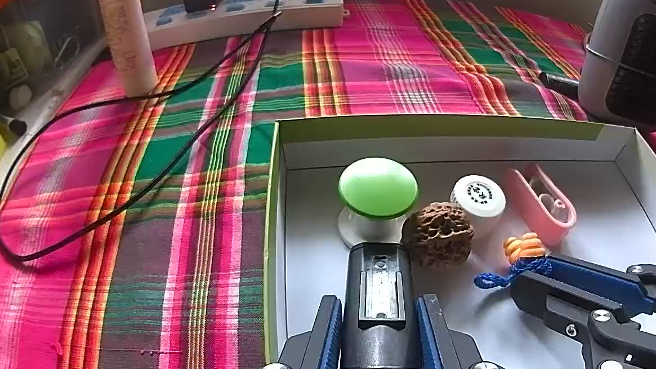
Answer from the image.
[request] Check whether the width of the green-capped knob @ (376, 188) is under 19 millimeters.
[reply] No
[request] Check whether the width of the walnut @ (436, 236) is under 60 millimeters.
[reply] Yes
[request] Who's farther from the camera here, the pink clip @ (548, 213) or the walnut @ (436, 236)? Answer in a sentence.
[reply] The pink clip sits farther back.
